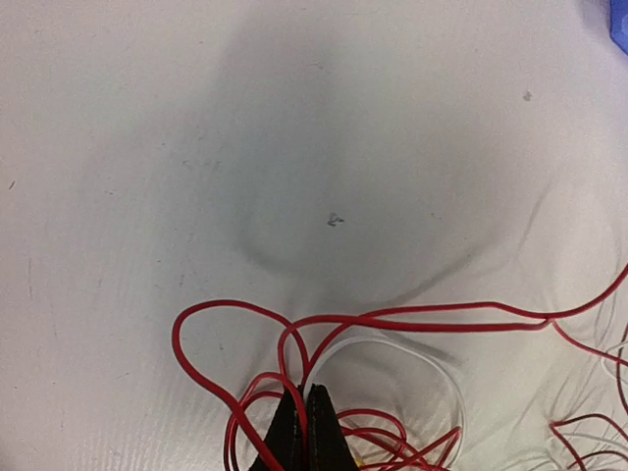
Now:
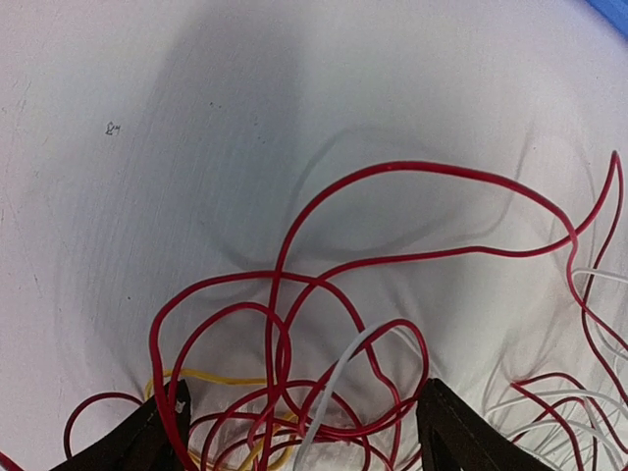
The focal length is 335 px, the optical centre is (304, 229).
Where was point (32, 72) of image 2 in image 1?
[228, 130]
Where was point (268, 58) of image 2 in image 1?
[479, 179]
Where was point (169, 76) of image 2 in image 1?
[397, 179]
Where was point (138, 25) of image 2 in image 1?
[363, 113]
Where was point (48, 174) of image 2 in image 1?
[254, 251]
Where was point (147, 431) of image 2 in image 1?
on the gripper
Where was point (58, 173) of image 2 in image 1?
[267, 253]
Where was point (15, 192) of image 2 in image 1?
[204, 261]
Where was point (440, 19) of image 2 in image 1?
[592, 151]
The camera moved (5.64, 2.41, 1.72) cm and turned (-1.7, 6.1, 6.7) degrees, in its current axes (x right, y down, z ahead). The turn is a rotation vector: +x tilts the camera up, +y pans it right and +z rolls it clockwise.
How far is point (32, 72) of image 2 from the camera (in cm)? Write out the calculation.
Match in image 1: (228, 130)
Lens distortion: too large to triangulate
Estimated depth ≈ 8.1 cm
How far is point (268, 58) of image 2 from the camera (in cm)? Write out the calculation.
Match in image 1: (479, 179)
Lens distortion: too large to triangulate
Estimated depth ≈ 9.0 cm
